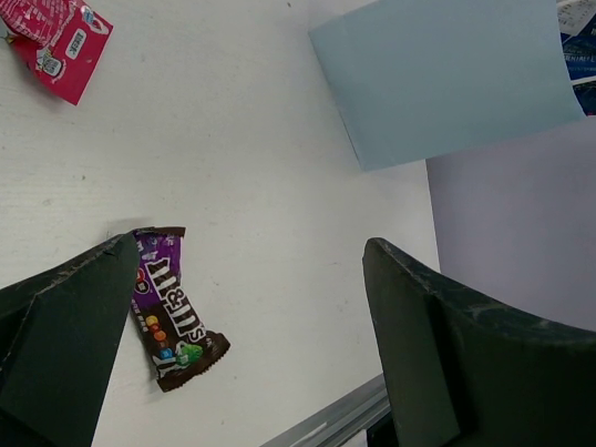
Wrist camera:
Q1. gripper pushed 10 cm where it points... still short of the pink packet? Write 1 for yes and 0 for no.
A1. 1

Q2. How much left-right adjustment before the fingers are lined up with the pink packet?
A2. 14.6 cm to the left

